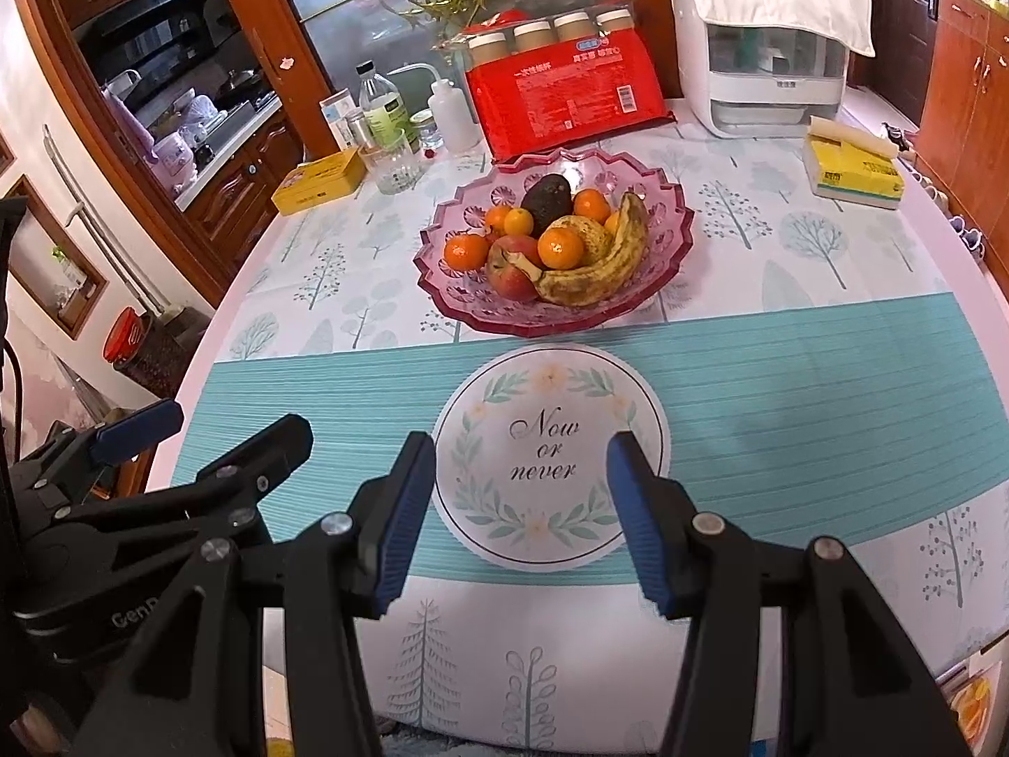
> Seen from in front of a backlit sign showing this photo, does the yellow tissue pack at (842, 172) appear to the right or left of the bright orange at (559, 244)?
right
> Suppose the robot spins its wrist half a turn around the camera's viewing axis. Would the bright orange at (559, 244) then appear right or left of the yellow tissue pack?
right
